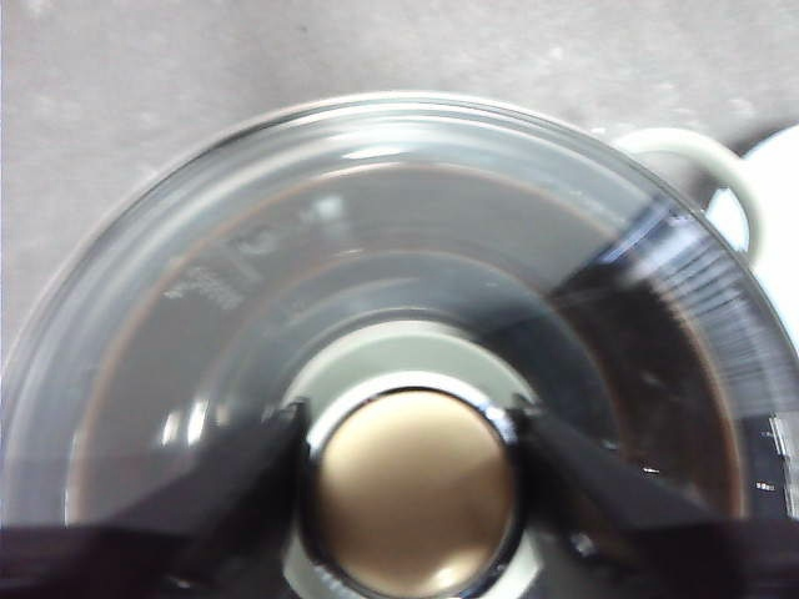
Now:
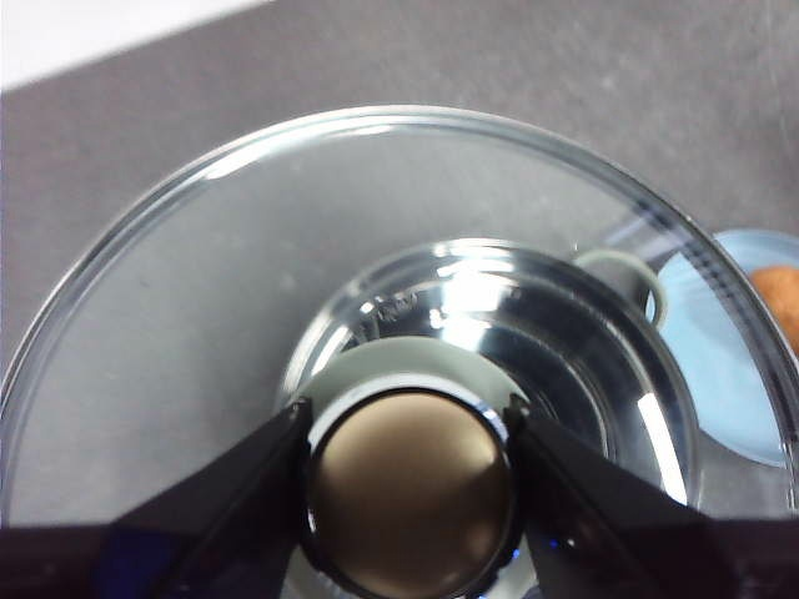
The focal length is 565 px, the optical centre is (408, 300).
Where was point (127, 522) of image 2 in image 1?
on the gripper
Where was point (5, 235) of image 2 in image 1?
out of view
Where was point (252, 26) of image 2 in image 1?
out of view
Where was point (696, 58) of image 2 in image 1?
out of view
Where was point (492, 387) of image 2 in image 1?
moved
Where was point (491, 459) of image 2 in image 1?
moved
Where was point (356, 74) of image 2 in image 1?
out of view
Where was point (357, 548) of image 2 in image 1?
moved
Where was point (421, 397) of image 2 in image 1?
moved
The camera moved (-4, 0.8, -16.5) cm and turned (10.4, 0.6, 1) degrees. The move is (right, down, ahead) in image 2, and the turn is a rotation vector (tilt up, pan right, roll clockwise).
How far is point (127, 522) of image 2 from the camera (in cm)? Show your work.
Match in image 1: it moves with the camera, so can't triangulate
Estimated depth ≈ 7.9 cm
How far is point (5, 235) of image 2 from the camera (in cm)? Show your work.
Match in image 1: out of view, so can't triangulate
Estimated depth ≈ 54.1 cm
